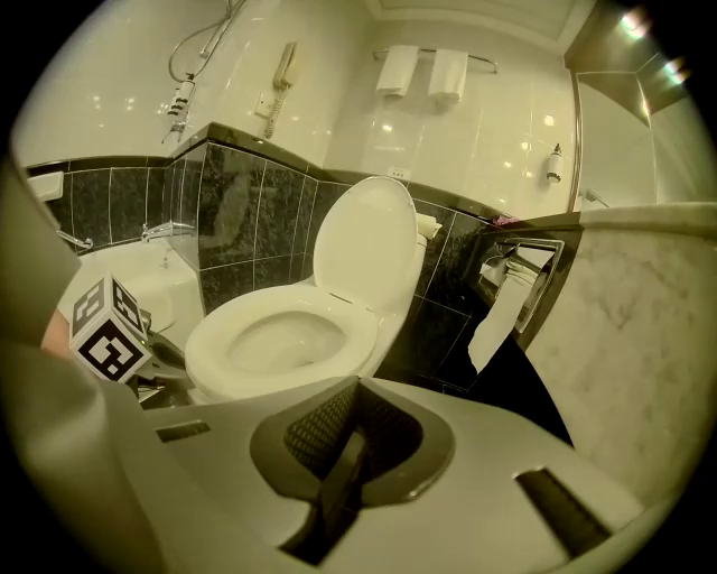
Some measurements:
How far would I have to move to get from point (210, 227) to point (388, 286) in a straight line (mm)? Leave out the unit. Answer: 624
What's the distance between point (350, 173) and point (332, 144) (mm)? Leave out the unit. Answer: 212
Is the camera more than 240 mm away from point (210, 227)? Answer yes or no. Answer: yes
